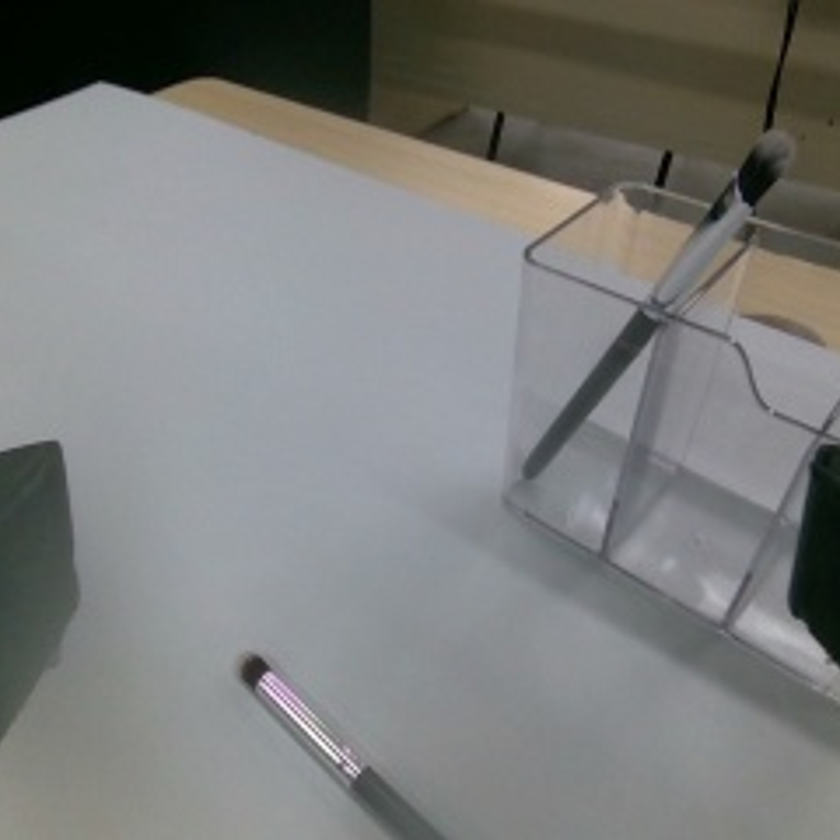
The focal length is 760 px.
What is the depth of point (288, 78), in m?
1.245
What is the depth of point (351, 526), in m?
0.270
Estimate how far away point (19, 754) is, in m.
0.215
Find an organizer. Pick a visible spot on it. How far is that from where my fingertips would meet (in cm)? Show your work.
Where the fingertips would meet: at (423, 462), depth: about 11.2 cm
Organizer: at (831, 341), depth: about 21.7 cm
Ahead = object depth - fingertip depth = 21.7 - 11.2 = 10.5 cm
Right of the fingertips: about 12.5 cm
Down from the fingertips: about -2.9 cm
Distance = sqrt(ahead^2 + right^2 + down^2) = sqrt(10.5^2 + 12.5^2 + (-2.9)^2) = 16.6 cm
